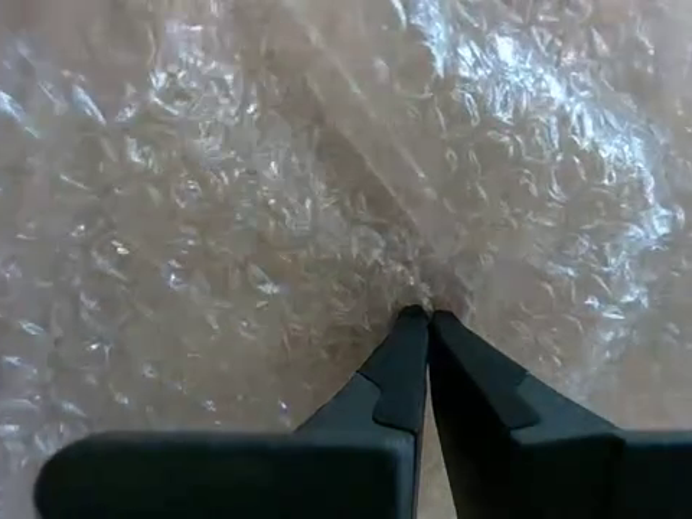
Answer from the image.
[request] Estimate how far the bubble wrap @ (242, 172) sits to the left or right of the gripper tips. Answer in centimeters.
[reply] Centering the tool tip on the bubble wrap @ (242, 172) calls for a sideways translation of 4.2 centimeters to the left.
